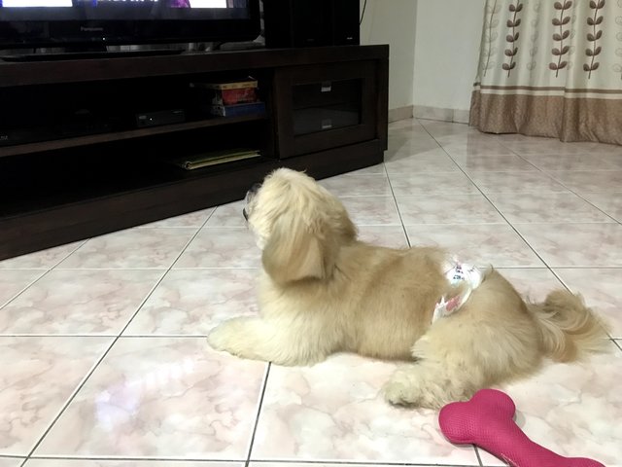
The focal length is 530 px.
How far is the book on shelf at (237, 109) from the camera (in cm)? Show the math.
Edges: (209, 112), (264, 107)
Actual span ≈ 24.1 cm
Apparent span = √((264 − 209)² + (112 − 107)²) = 55 px
Distance from the camera = focal length × actual span / apparent span = 530 × 24.1 / 55 = 232.2 cm
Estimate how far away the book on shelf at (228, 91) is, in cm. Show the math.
Edges: (192, 89), (258, 83)
Actual span ≈ 29.1 cm
Apparent span = √((258 − 192)² + (89 − 83)²) = 66 px
Distance from the camera = focal length × actual span / apparent span = 530 × 29.1 / 66 = 233.7 cm
